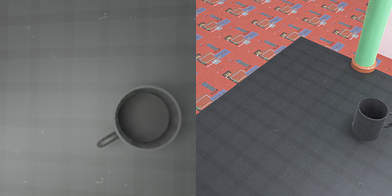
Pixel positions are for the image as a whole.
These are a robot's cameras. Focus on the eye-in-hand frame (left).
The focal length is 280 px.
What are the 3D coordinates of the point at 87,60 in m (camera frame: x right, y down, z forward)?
(-0.018, -0.062, 0.466)

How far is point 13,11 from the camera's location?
486mm

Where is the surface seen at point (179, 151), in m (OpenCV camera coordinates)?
(0.124, 0.083, 0.443)

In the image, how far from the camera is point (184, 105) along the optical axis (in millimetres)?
446

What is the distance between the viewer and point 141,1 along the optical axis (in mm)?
462

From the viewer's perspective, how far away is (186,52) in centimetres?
45.0

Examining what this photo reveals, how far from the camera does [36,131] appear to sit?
0.47 m

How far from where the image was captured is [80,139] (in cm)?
46.0

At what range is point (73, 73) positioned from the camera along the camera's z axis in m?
0.47

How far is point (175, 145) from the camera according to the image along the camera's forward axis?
0.44 metres

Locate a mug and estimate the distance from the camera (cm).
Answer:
(145, 118), 44.7 cm
